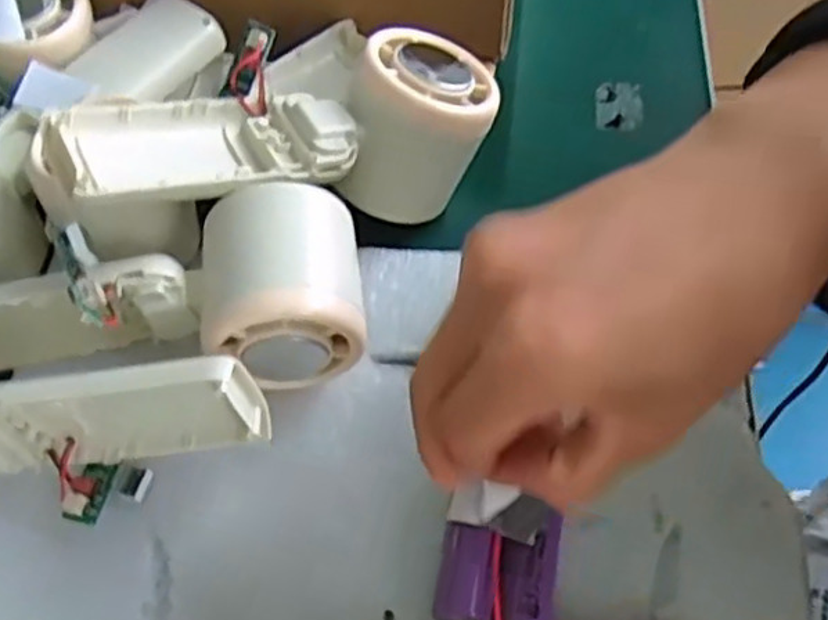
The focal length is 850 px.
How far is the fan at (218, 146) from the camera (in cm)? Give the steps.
Opposite edges: (42, 122), (492, 125)
True span ≈ 16.8 cm
Span in the image = √((492 - 42)² + (125 - 122)²) = 450 px
Distance from the camera = focal length · true span / span in the image = 850 · 16.8 / 450 = 31.7 cm
